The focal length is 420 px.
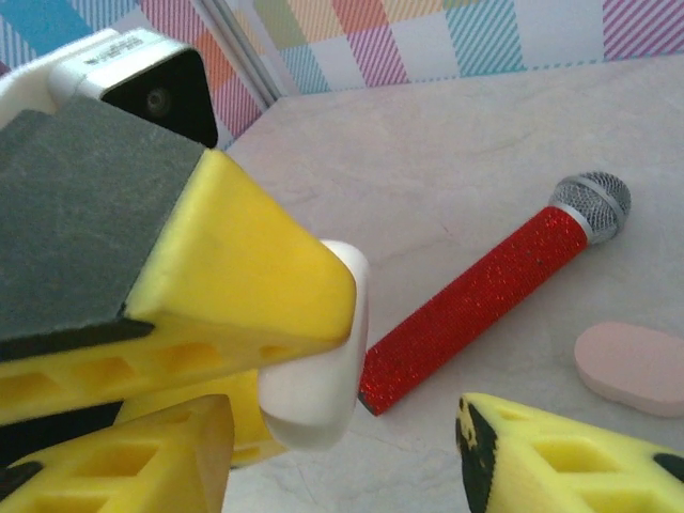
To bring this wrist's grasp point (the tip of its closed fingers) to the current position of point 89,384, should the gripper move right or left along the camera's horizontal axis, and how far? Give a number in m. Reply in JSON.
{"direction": "left", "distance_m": 0.041}

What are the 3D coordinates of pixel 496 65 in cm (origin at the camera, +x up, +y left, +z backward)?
(24.6, -20.4, -53.4)

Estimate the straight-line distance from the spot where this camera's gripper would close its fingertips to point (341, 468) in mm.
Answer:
214

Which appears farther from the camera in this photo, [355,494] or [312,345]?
[355,494]

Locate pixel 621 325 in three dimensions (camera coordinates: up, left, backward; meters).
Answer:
(-0.038, -0.160, -0.234)

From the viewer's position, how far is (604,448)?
0.065 m

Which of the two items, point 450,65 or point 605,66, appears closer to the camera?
point 605,66

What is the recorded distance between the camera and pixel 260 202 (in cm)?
7.8

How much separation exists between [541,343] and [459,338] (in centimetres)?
5.4

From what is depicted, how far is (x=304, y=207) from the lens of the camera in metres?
0.516

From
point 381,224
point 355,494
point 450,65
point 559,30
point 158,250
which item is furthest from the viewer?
point 450,65

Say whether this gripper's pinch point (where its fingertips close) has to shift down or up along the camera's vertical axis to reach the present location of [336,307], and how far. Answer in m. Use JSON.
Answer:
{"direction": "up", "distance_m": 0.026}

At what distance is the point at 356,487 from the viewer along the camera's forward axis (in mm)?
266

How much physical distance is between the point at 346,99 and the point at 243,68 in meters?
0.271

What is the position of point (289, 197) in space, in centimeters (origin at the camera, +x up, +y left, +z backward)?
(8.0, 6.3, -55.1)

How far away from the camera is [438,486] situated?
24.5 cm

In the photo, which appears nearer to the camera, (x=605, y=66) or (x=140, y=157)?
(x=140, y=157)

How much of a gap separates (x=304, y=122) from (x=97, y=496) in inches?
26.94

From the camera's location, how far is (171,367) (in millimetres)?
73

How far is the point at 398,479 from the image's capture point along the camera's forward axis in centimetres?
25.8

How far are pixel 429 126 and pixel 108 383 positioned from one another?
19.65 inches

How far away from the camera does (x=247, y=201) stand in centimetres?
7.6

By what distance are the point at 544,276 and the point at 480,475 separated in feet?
0.761

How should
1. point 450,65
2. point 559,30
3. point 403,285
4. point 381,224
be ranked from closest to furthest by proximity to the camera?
point 403,285 < point 381,224 < point 559,30 < point 450,65

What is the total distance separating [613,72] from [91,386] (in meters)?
0.519

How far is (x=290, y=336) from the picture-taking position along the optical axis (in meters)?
0.074

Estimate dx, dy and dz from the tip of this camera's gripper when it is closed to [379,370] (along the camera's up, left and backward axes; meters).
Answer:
(-0.038, -0.027, -0.181)
